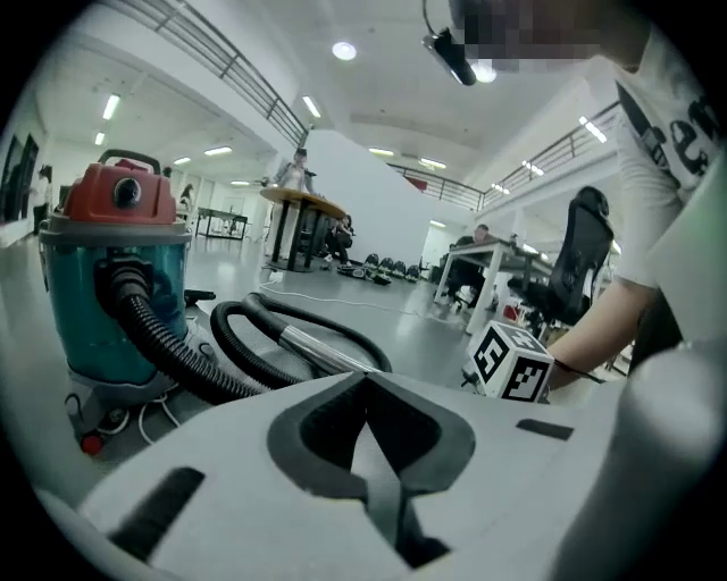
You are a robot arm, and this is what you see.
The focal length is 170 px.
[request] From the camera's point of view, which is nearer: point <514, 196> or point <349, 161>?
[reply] Point <514, 196> is nearer.
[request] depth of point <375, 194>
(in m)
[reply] 4.11 m.
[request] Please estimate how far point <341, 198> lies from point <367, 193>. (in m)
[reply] Just about 0.69 m.
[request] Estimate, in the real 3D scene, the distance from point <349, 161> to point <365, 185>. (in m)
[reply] It comes to 0.84 m.
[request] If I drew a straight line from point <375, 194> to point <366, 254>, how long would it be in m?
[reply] My estimate is 1.61 m.
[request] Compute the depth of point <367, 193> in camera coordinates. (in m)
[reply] I'd estimate 4.11 m.
